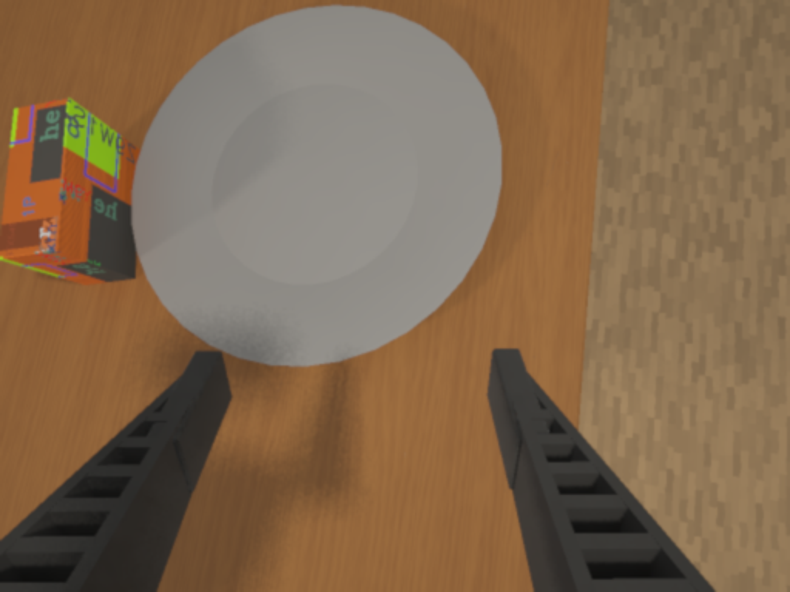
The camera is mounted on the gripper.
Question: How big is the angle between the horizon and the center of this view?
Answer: 74°

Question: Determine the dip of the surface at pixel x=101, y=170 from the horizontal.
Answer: 90°

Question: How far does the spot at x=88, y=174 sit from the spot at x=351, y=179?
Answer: 173 millimetres

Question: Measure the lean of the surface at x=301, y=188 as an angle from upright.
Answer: 90°

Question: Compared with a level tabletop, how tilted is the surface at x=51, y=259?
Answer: 89°

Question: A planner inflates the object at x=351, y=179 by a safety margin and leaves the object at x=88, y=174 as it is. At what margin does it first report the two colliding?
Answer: 6 millimetres

